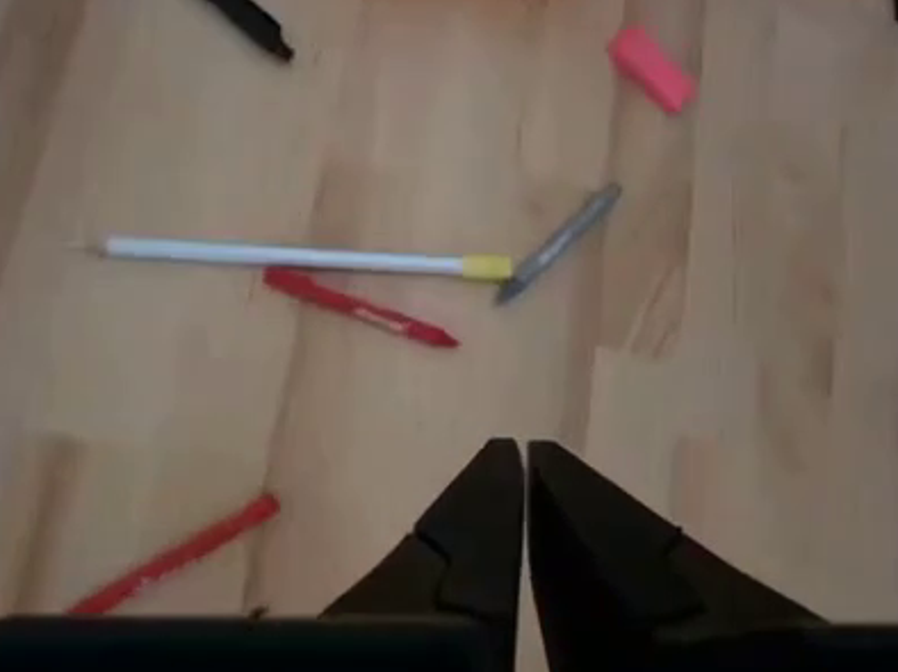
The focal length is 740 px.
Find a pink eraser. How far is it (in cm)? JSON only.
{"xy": [637, 53], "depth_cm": 38.5}
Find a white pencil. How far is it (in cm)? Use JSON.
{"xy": [479, 267], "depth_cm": 33.6}
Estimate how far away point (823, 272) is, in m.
0.403
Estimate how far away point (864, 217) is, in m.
0.419
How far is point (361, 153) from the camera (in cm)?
33.5
